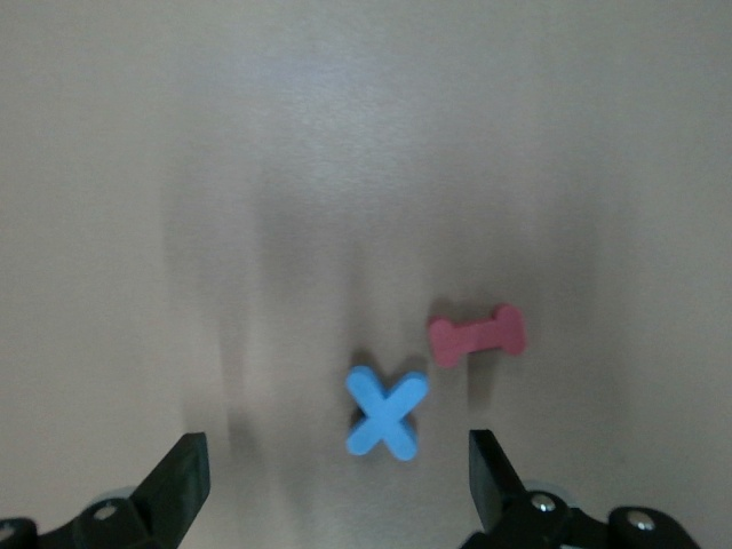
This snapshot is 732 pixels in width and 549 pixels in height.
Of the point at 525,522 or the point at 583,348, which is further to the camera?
the point at 583,348

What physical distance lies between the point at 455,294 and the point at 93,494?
0.163 meters

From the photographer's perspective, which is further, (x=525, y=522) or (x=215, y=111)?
(x=215, y=111)

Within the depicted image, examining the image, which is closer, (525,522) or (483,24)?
(525,522)

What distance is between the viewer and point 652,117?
14.9 cm

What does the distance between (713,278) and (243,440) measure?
181 mm

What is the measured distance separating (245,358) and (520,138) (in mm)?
127

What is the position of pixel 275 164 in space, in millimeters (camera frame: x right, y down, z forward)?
(-33, -40, 156)

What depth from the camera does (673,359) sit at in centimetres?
15.8

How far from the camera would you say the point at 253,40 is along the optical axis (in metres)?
0.152

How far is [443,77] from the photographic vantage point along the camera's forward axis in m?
0.151

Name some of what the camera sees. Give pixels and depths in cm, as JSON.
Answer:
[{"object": "red letter", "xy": [477, 334], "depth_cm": 15.4}]

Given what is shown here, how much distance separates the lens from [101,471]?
0.173 metres

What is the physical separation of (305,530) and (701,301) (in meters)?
0.170

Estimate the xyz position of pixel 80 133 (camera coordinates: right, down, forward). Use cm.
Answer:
(-10.4, -5.2, 15.8)

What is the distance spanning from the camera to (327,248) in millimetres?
159

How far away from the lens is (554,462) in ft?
0.540

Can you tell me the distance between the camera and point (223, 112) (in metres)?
0.155
